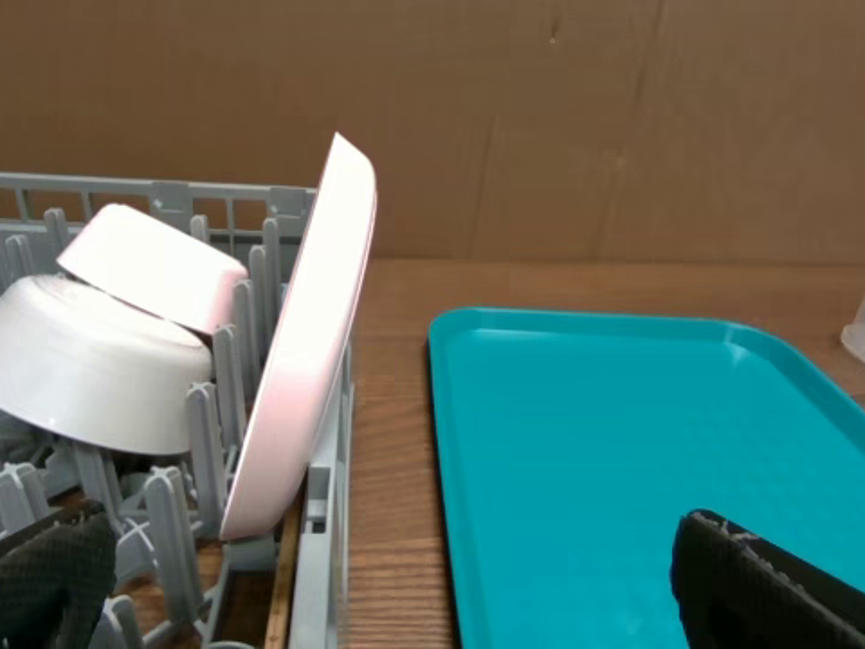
Prompt: Which side of centre, right or left, is the only one the white bowl seen at (128, 255) is present in?
Response: left

Prompt: In an upside-down mirrored copy of this picture, flipped only top to bottom, which half holds the white bowl seen at (128, 255): left or right?
Response: left

